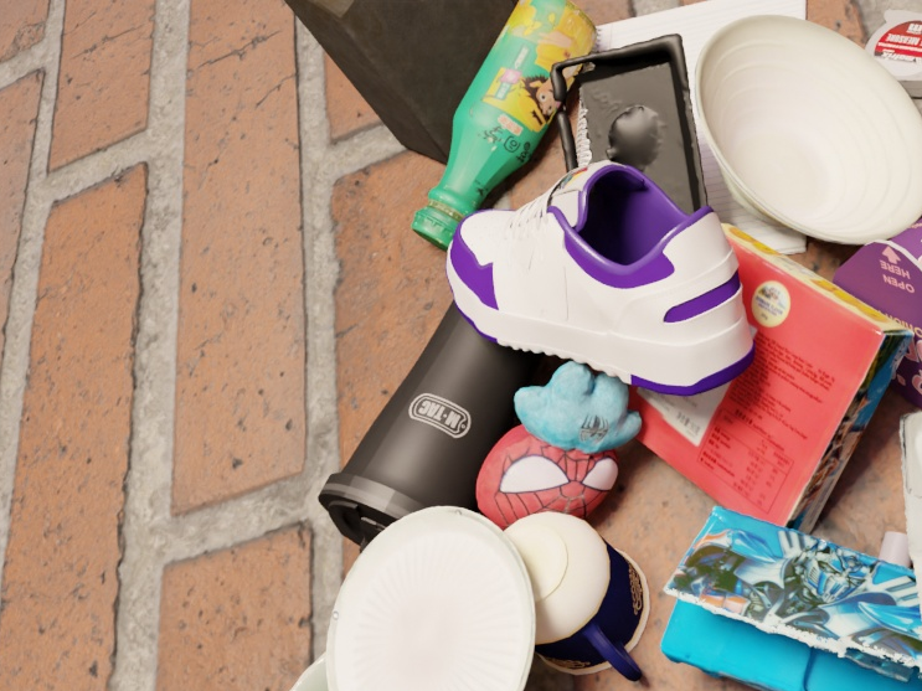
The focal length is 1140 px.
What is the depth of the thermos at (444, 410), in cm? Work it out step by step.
Edges: (504, 346), (362, 546)
Physical size across the line of sight ≈ 16.8 cm
Size in pixels = sqrt((504 - 362)^2 + (546 - 346)^2) = 245 px
Depth = focal length * physical size / size in pixels = 1140 * 16.8 / 245 = 78.2 cm
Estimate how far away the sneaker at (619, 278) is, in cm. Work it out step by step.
Edges: (449, 243), (754, 333)
Physical size across the line of sight ≈ 18.8 cm
Size in pixels = sqrt((754 - 449)^2 + (333 - 243)^2) = 318 px
Depth = focal length * physical size / size in pixels = 1140 * 18.8 / 318 = 67.4 cm
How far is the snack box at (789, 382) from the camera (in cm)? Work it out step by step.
Edges: (829, 280), (712, 498)
Physical size across the line of sight ≈ 14.9 cm
Size in pixels = sqrt((829 - 712)^2 + (498 - 280)^2) = 247 px
Depth = focal length * physical size / size in pixels = 1140 * 14.9 / 247 = 68.8 cm
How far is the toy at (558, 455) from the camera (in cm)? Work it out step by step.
Edges: (579, 362), (502, 528)
Physical size across the line of sight ≈ 11.6 cm
Size in pixels = sqrt((579 - 502)^2 + (528 - 362)^2) = 183 px
Depth = focal length * physical size / size in pixels = 1140 * 11.6 / 183 = 72.3 cm
